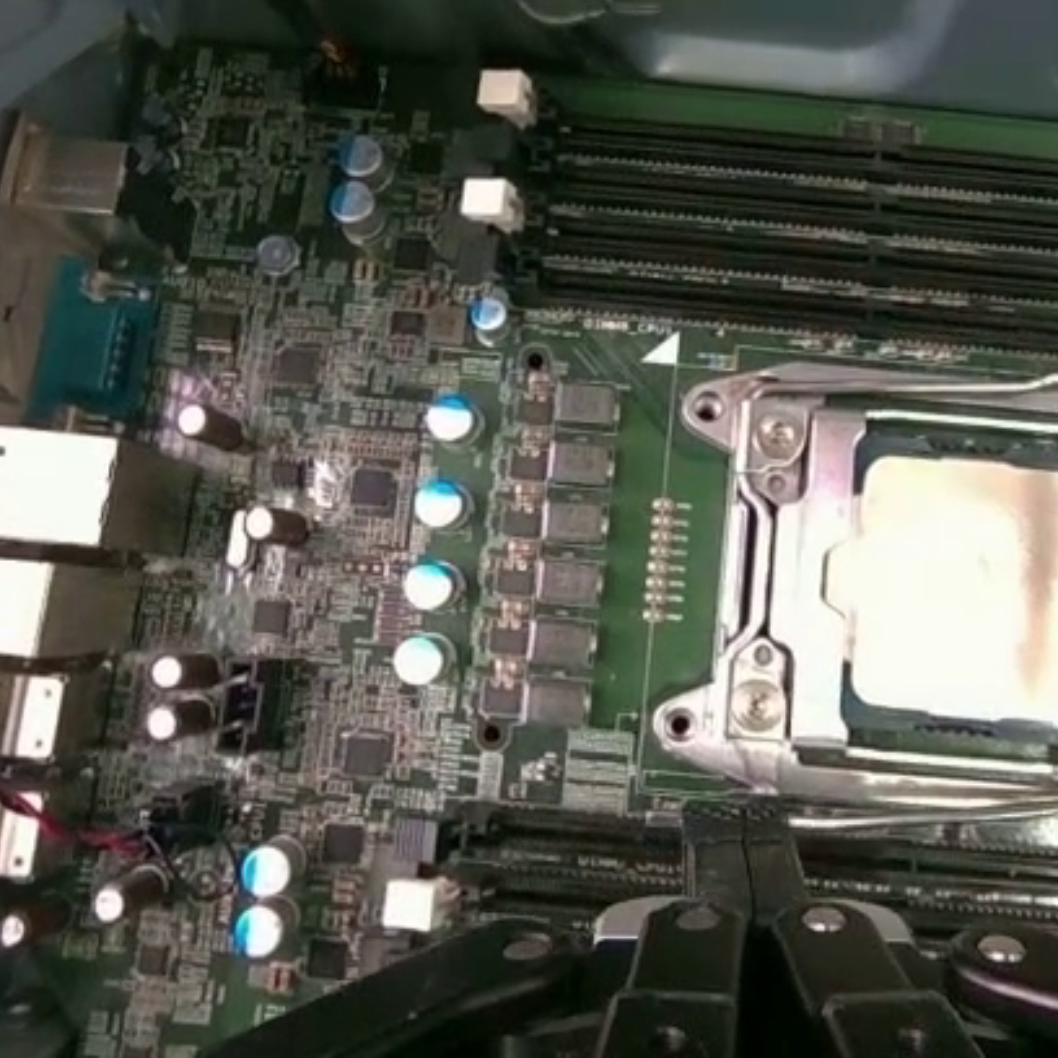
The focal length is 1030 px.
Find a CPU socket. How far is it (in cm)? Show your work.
Pixel: (965, 564)
Endpoints: (947, 806), (966, 384)
Apparent span = √((966 - 947)² + (806 - 384)²) = 422 px
True span ≈ 7.3 cm
Depth = focal length · true span / apparent span = 1030 · 7.3 / 422 = 17.8 cm
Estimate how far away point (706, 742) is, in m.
0.175
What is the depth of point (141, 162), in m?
0.172
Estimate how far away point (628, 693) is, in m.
0.178
